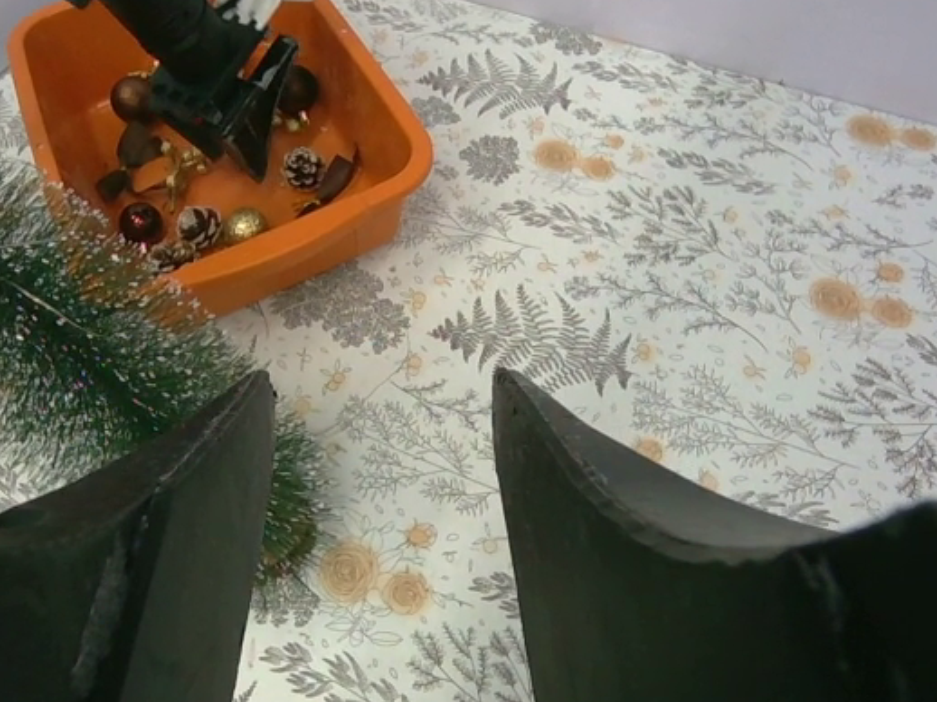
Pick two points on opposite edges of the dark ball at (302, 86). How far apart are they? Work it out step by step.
True span ≈ 4.7 cm
Opposite edges: (288, 115), (310, 71)
Apparent span = sqrt((310 - 288)^2 + (115 - 71)^2) = 49 px
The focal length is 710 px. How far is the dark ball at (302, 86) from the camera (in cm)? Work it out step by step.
Distance from the camera = focal length * true span / apparent span = 710 * 4.7 / 49 = 68.1 cm
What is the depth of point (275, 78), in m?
0.556
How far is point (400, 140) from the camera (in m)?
0.560
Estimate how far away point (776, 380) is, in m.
0.529
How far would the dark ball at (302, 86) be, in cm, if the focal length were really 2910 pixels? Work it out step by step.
Distance from the camera = focal length * true span / apparent span = 2910 * 4.7 / 49 = 279.1 cm
